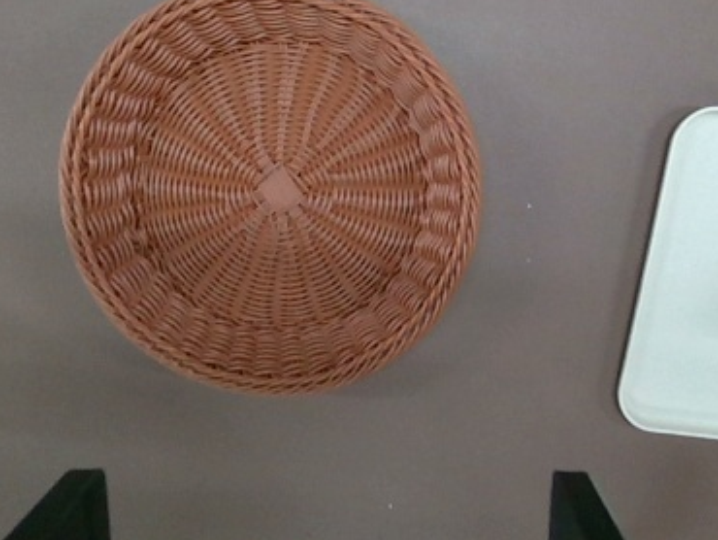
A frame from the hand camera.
- In 3D, how far are the fingertips from the round reddish-brown wicker basket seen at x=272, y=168? I need it in centimetres.
= 42.0
